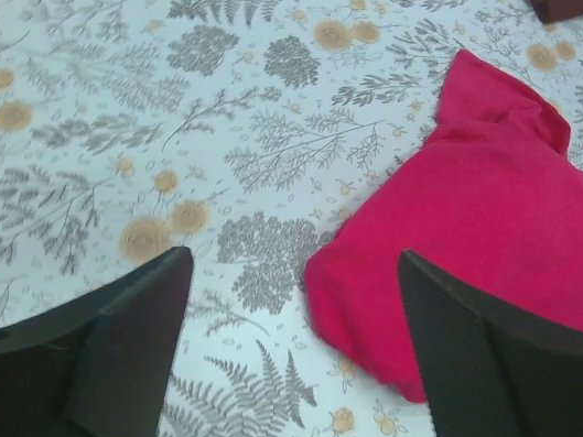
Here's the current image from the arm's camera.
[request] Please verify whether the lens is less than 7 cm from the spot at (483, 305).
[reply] No.
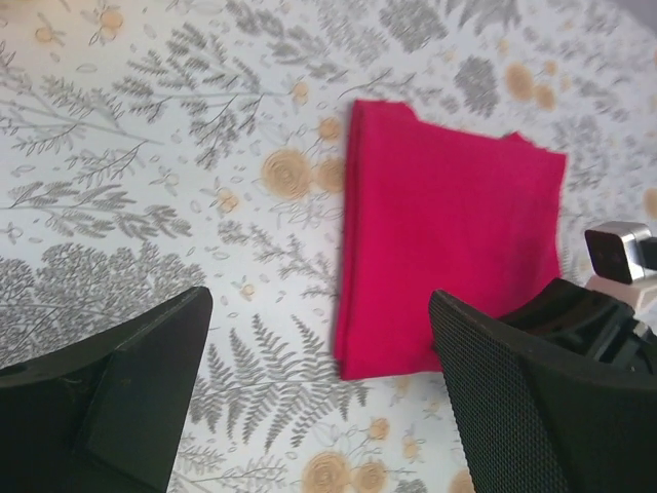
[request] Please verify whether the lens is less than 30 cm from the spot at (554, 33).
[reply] No.
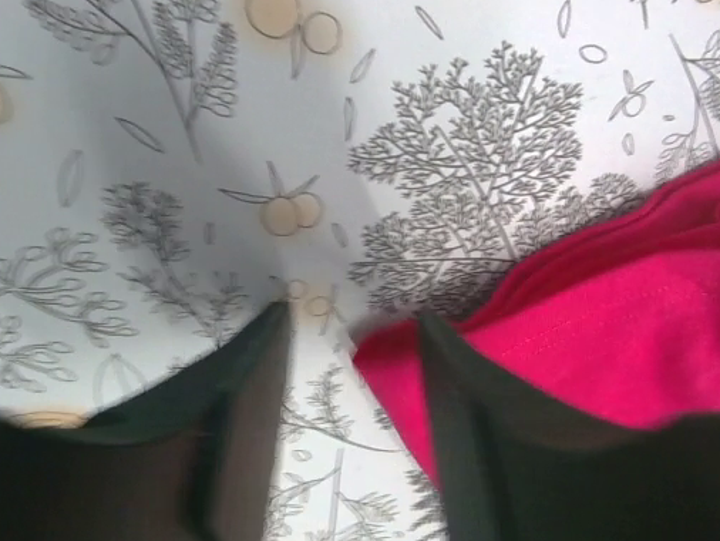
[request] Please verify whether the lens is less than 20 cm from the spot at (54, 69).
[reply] Yes.
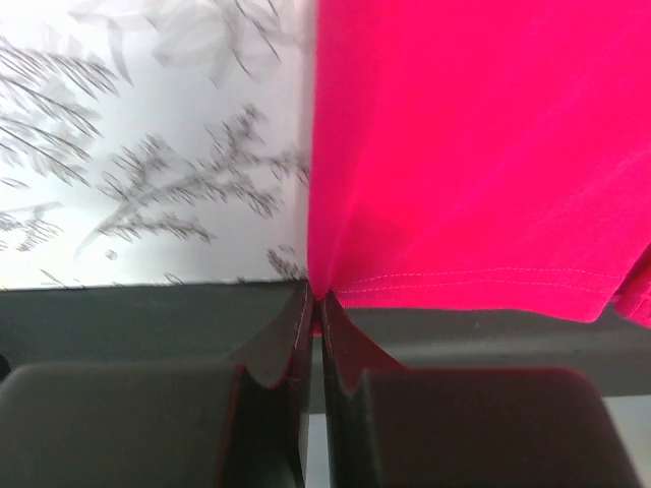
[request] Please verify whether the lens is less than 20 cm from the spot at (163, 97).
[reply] Yes.
